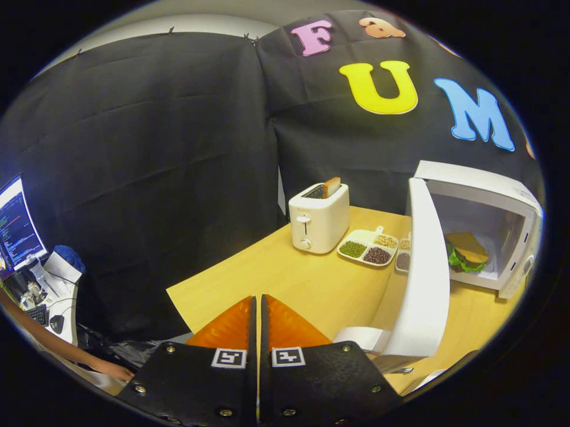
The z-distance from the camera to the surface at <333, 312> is 31cm.
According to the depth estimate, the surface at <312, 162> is 89cm from the camera.
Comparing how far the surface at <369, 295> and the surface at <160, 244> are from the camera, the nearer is the surface at <369, 295>.
